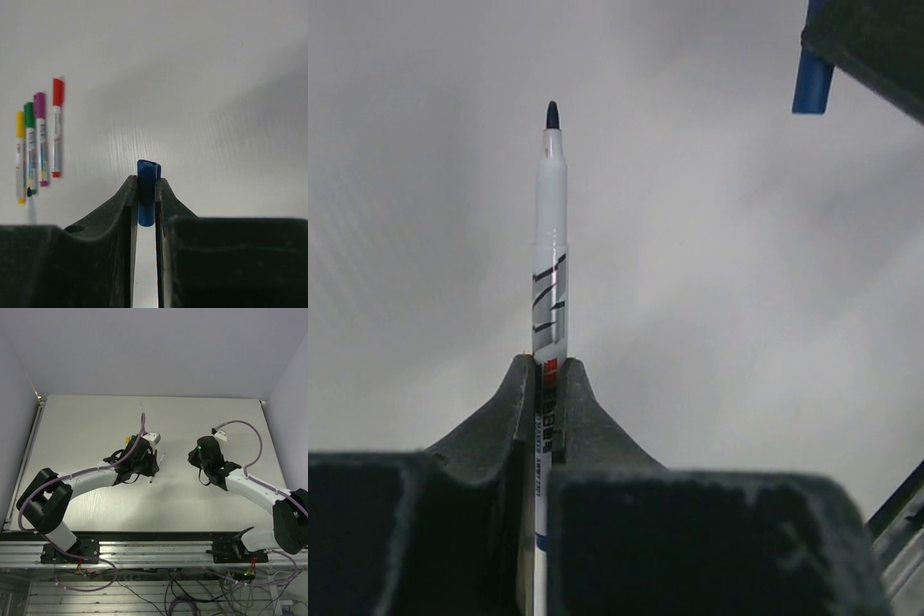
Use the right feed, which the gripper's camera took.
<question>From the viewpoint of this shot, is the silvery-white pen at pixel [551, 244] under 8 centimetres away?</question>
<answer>no</answer>
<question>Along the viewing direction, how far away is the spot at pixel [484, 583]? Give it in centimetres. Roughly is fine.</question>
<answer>roughly 6 centimetres</answer>
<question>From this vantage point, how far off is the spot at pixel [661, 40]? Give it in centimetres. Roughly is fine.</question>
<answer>roughly 29 centimetres</answer>
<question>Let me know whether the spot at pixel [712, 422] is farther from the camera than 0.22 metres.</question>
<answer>yes</answer>
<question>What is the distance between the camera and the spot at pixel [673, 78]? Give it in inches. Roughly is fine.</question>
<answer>roughly 11 inches</answer>
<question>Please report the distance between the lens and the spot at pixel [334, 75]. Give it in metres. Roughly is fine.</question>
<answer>roughly 0.21 metres</answer>
